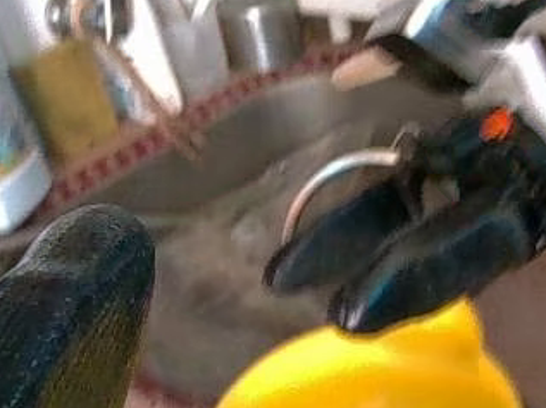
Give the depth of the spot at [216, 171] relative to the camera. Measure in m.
Close to 0.670 metres.

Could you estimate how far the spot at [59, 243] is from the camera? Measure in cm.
Around 8.9 centimetres.

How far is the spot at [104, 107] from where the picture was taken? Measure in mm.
The spot at [104, 107] sits about 635 millimetres away.

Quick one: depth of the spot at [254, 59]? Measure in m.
0.713 metres from the camera.

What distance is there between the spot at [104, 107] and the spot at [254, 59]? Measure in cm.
Around 16.5 centimetres.

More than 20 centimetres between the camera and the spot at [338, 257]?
yep

